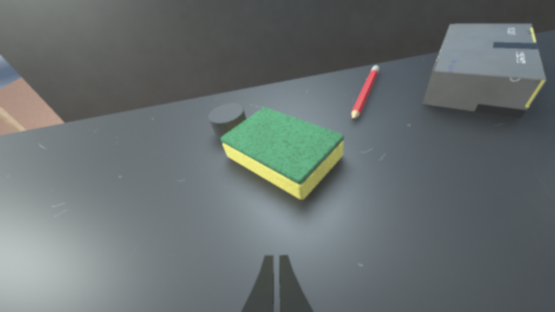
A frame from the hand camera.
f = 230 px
### How far should I advance the hand so its fingertips are level with the pencil at (364, 93), in cm?
approximately 16.3 cm

### How far should I advance the hand so its fingertips are level with the point at (336, 224), in cm?
approximately 4.0 cm

### How far should I advance the hand so its fingertips are level with the box at (487, 69), in cm?
approximately 10.0 cm

### How far should I advance the hand so its fingertips are level with the sponge at (284, 150), in cm?
approximately 7.7 cm

### How far should I advance the hand so its fingertips are level with the point at (462, 75), in cm?
approximately 10.4 cm

